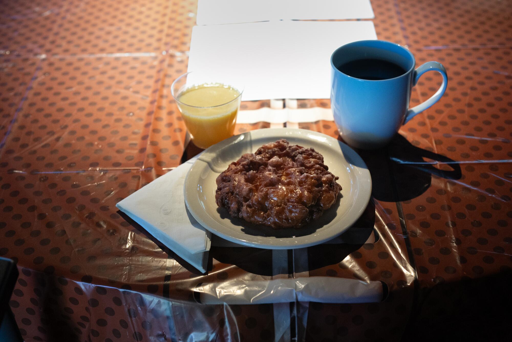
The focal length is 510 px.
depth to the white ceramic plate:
17.6 in
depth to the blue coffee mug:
19.9 in
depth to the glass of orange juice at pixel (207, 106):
22.0 in
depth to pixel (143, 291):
17.1 in
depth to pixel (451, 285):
17.0 in
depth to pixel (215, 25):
30.9 in
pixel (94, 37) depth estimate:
30.2 in
